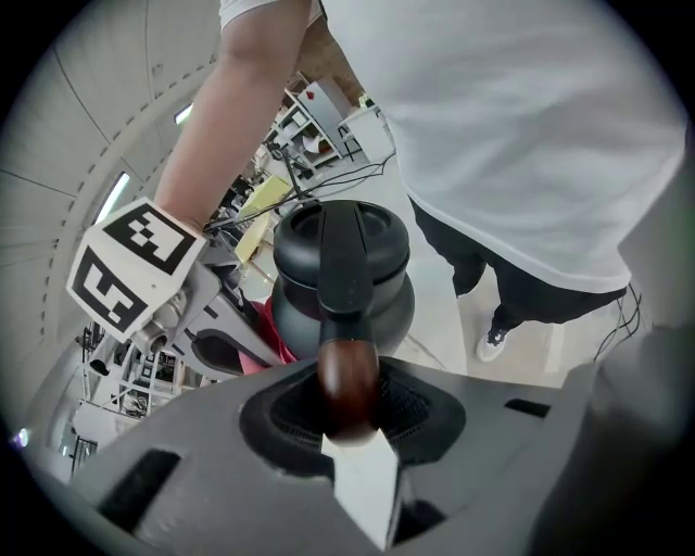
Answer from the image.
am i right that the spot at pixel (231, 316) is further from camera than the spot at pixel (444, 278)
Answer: No.
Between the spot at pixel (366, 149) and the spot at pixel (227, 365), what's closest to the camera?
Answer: spot at pixel (227, 365)
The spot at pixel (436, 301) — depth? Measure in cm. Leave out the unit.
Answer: 24.2
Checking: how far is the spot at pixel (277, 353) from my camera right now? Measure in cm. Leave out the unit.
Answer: 13.2
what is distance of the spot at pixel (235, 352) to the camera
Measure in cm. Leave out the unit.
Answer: 12.5
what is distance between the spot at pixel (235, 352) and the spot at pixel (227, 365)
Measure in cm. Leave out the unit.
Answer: 1.7
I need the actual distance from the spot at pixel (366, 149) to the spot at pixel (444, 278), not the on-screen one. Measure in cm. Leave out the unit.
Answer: 276.9
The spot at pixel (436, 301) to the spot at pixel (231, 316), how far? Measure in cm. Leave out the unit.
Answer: 26.6
